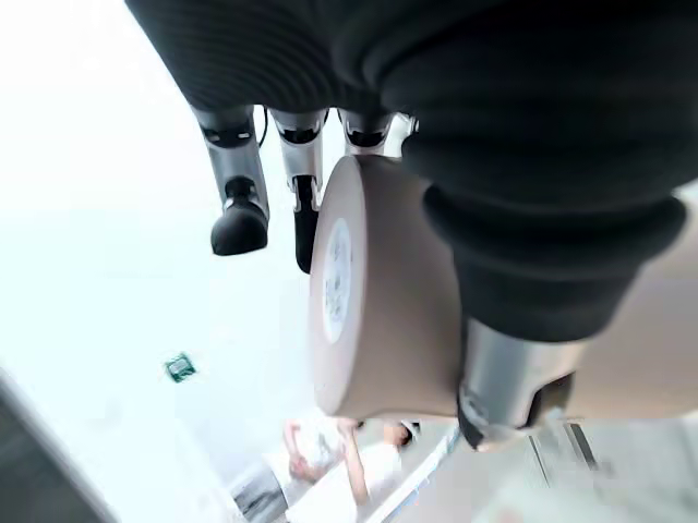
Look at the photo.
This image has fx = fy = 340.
**distance camera the spot at 13,448**
27.0 centimeters

**distance camera the spot at 448,380**
8.8 centimeters

**distance camera the spot at 36,426**
29.6 centimeters

**distance camera the spot at 248,131**
12.0 centimeters

**distance camera the spot at 111,508**
33.6 centimeters

**distance camera the spot at 437,352**
8.4 centimeters

